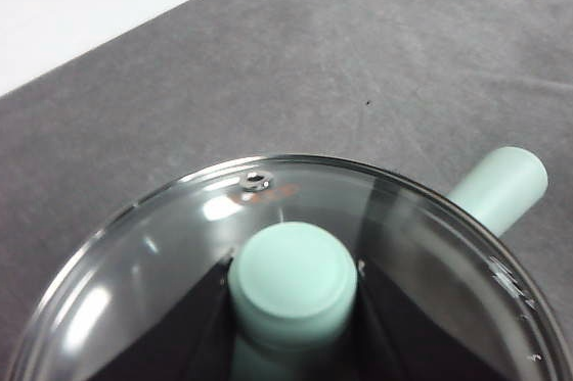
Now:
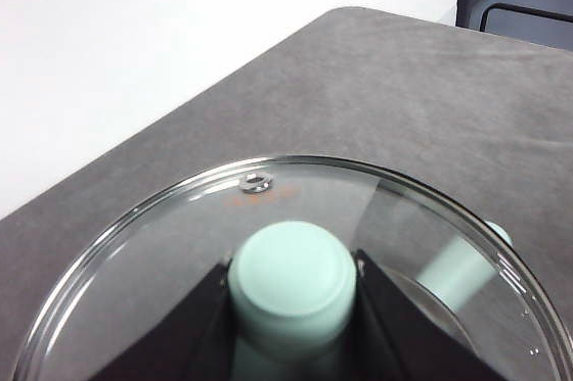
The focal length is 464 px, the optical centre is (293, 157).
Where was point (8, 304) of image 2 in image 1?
out of view
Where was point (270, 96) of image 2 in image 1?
[247, 20]
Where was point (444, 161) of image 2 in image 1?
[443, 99]
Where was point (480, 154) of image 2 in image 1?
[482, 93]
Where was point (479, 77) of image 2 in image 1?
[482, 12]
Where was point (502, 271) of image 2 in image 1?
moved
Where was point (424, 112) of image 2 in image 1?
[421, 46]
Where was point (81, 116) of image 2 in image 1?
[18, 22]
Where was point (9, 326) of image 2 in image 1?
out of view
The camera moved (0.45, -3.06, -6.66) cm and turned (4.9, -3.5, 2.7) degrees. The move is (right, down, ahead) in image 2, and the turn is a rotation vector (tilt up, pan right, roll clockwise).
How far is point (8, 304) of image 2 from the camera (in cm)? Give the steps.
Match in image 1: out of view, so can't triangulate
Estimated depth: about 41.0 cm
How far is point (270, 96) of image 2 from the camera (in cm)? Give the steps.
Match in image 1: (247, 20)
Lens distortion: small
With the camera's turn undone = (247, 20) rotated by (-4.9, 3.5, -2.7) degrees = (271, 64)
Parallax in y = 64 - 96 = -32 px
Pixels from centre = 64 - 157 = -93 px
Depth = (focal length * move down - pixels from centre * move ahead) / parallax = (464 * (-3.06) - (-93) * (-6.66)) / (-32) = (-1419.84 - 619.38) / (-32) = -2039.22 / (-32) = 63.7 cm
